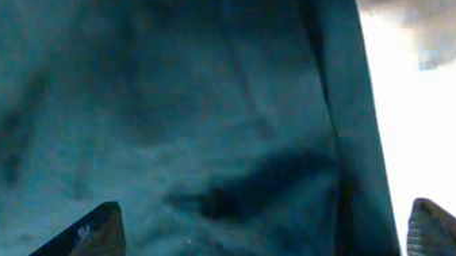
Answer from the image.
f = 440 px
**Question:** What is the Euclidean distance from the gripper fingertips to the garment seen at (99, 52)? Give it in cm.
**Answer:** I'd put it at 7.8 cm.

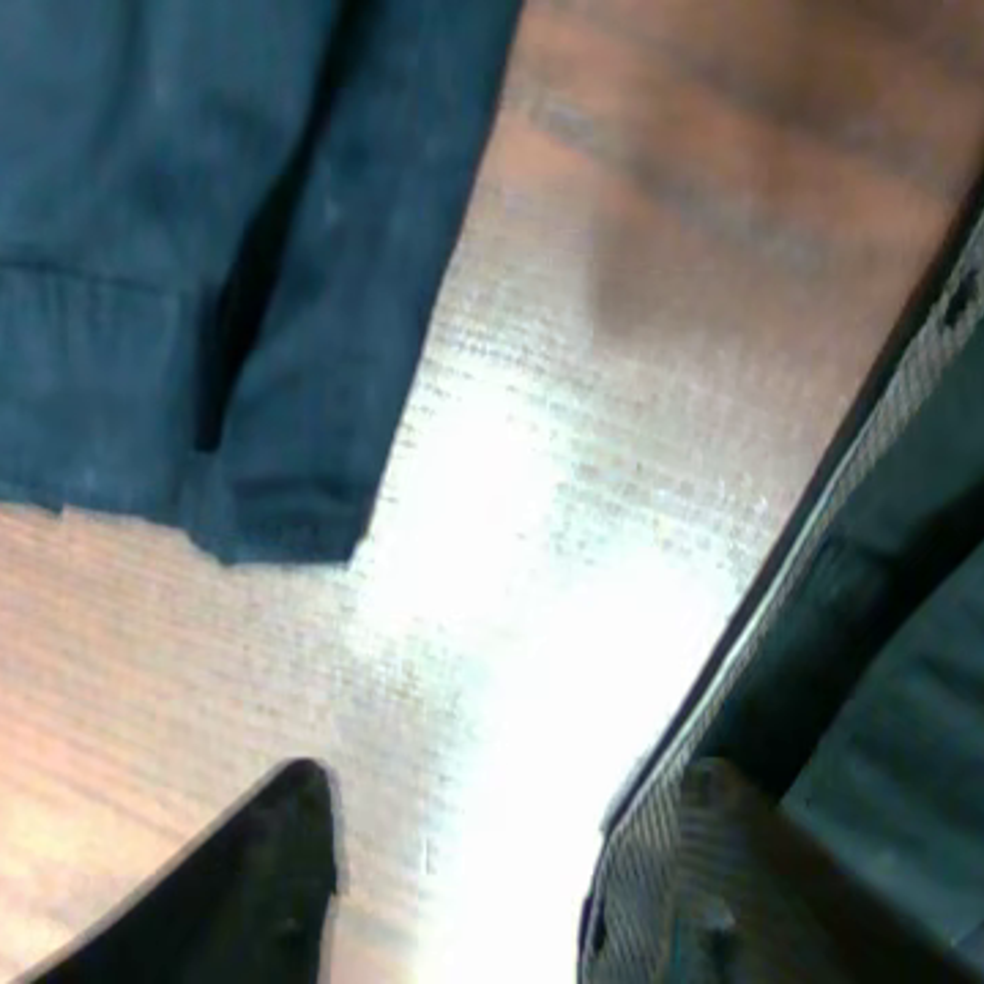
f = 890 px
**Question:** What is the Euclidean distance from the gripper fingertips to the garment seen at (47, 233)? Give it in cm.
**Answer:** I'd put it at 10.5 cm.

